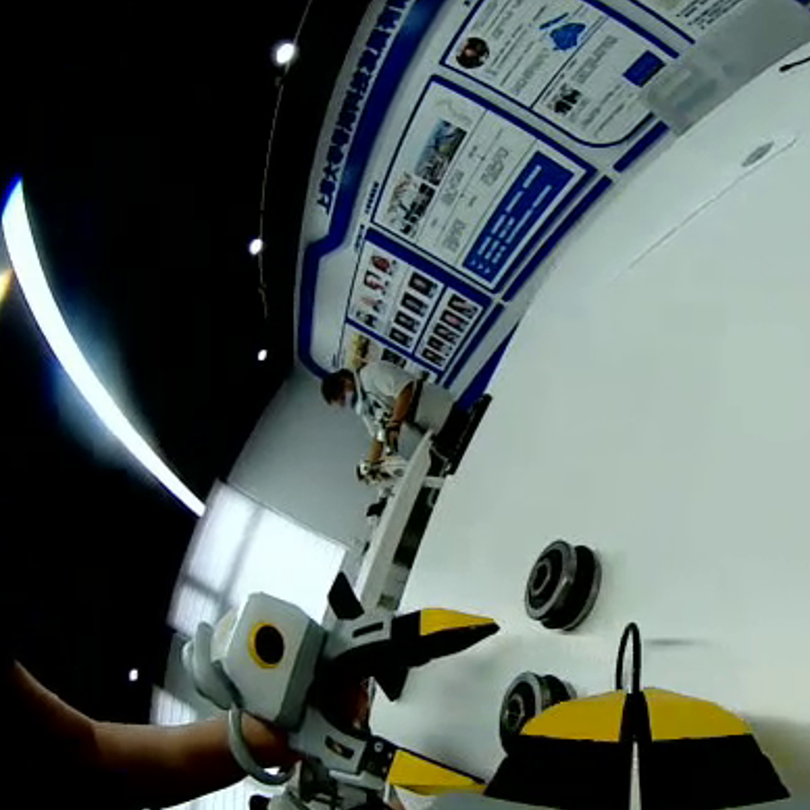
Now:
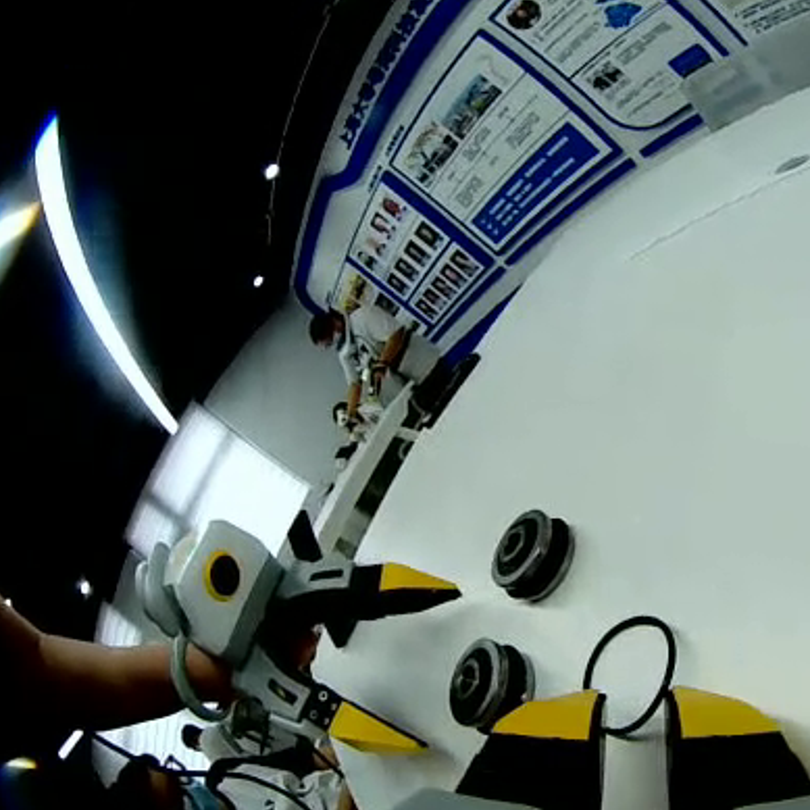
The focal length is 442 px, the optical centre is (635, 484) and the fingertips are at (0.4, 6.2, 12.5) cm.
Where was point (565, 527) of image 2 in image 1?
[589, 554]
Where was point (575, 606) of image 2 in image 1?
[607, 630]
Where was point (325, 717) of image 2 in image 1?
[383, 766]
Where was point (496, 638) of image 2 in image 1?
[536, 670]
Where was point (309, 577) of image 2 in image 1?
[351, 634]
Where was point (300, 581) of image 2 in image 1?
[344, 640]
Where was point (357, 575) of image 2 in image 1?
[397, 625]
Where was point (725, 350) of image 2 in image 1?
[719, 353]
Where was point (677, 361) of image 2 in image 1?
[675, 371]
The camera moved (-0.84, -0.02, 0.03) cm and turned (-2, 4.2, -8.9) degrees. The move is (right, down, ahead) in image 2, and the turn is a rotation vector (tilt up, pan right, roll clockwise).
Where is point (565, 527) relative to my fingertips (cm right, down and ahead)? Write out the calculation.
Same point in image 1: (589, 554)
Lens distortion: small
Without the rotation = (589, 554) rotated by (2, -4.2, 8.9) degrees = (547, 528)
Parallax in x = 547 - 565 = -18 px
Pixels from centre = 547 - 635 = -88 px
Depth = (focal length * move right - pixels from centre * move ahead) / parallax = (442 * (-0.84) - (-88) * 0.03) / (-18) = (-371.28 - (-2.64)) / (-18) = -368.64 / (-18) = 20.5 cm
Right of the camera = (x - centre x) * depth / focal length = (565 - 635) * 20.5 / 442 = -3.2 cm
Down from the camera = (y - centre y) * depth / focal length = (527 - 484) * 20.5 / 442 = 2.0 cm
Offset = (right, down, depth) - fingertips = (-3.2, 2.0, 20.5) - (0.4, 6.2, 12.5) = (-3.6, -4.2, 8.0) cm
Between the fingers? no
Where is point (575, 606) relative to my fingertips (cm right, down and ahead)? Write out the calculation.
Same point in image 1: (607, 630)
Lens distortion: small
Without the rotation = (607, 630) rotated by (2, -4.2, 8.9) degrees = (554, 606)
Parallax in x = 554 - 575 = -21 px
Pixels from centre = 554 - 635 = -81 px
Depth = (focal length * move right - pixels from centre * move ahead) / parallax = (442 * (-0.84) - (-81) * 0.03) / (-21) = (-371.28 - (-2.43)) / (-21) = -368.85 / (-21) = 17.6 cm
Right of the camera ≈ -2.5 cm
Down from the camera ≈ 5.1 cm
Offset = (right, down, depth) - fingertips = (-2.5, 5.1, 17.6) - (0.4, 6.2, 12.5) = (-2.9, -1.1, 5.1) cm
Between the fingers? no
